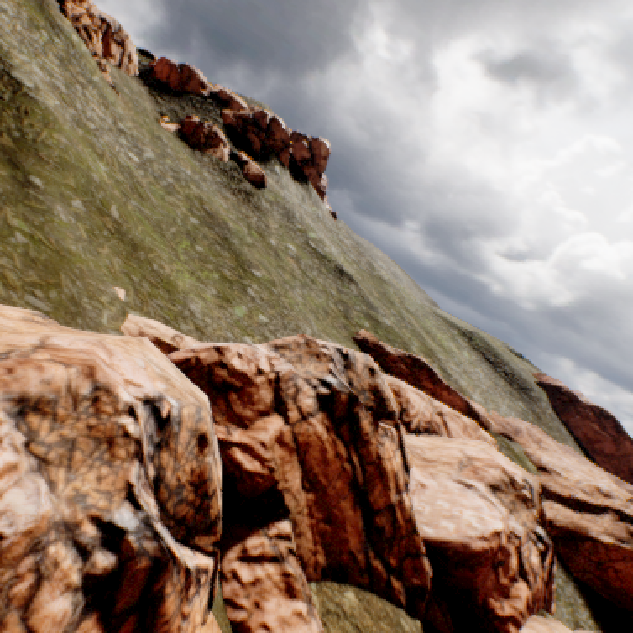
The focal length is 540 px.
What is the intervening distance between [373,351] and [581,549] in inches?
915

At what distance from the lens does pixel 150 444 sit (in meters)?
14.2

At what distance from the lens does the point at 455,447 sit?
40.4m

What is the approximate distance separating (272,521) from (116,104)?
1784 inches

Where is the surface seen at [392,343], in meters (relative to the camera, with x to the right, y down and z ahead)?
(7.91, 2.96, 61.18)

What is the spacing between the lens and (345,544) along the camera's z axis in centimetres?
2472

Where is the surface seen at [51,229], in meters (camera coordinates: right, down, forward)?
(-14.37, -4.73, 27.27)

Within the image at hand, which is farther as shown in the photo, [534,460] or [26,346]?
[534,460]

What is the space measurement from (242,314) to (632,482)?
73.9 metres

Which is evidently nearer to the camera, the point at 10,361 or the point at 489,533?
the point at 10,361

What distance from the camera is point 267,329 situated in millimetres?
39773

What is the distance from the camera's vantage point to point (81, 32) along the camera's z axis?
53.1 metres

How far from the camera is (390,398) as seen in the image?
31.2 m

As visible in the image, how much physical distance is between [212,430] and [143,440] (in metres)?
3.93

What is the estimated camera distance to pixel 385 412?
30134 mm

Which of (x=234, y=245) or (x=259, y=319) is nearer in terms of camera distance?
(x=259, y=319)

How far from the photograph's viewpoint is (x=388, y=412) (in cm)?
3026

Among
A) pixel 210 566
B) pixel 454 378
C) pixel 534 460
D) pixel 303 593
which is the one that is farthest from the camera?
pixel 454 378

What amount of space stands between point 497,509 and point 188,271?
2464cm

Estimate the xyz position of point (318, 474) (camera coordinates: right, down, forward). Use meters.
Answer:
(-0.06, 7.07, 24.30)

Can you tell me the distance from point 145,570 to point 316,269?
50.7 meters

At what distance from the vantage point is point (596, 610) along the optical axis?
43.5 meters

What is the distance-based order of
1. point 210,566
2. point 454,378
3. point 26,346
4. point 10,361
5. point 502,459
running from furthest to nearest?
point 454,378
point 502,459
point 210,566
point 26,346
point 10,361
